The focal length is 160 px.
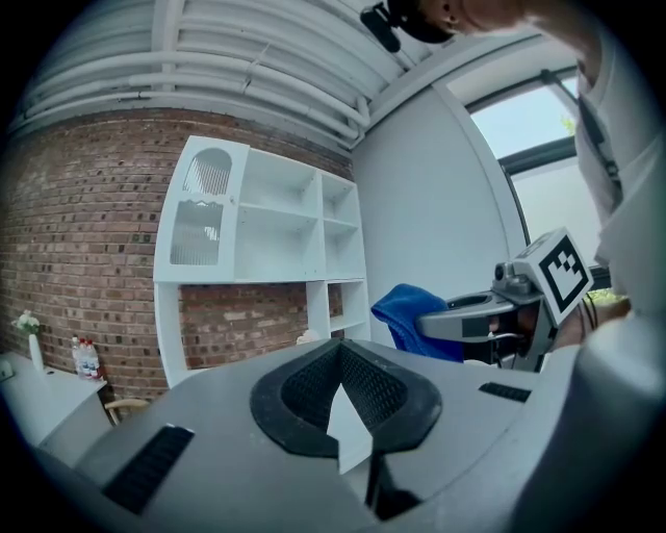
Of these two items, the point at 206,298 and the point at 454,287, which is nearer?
the point at 206,298

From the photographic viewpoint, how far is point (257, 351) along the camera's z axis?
778mm

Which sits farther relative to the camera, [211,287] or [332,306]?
[332,306]

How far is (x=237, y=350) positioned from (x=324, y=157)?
5.315ft

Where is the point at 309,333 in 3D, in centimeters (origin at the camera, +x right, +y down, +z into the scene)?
(-10.2, 26.6, 57.2)

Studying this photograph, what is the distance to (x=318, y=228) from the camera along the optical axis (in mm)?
779

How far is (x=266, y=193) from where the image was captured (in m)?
0.849

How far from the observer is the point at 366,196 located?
1.345m

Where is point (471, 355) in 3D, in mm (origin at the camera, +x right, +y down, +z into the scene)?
(163, 109, 137)

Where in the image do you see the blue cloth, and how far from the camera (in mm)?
(411, 311), 160 mm

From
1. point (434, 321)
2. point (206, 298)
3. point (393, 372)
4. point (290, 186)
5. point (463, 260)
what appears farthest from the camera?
point (290, 186)

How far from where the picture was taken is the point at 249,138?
2.886 feet

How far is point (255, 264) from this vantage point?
0.776m

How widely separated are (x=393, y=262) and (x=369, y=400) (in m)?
1.149

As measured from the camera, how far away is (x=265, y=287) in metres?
0.866

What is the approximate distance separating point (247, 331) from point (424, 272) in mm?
1143

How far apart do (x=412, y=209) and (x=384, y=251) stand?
37.8 cm

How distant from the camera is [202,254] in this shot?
0.452 meters
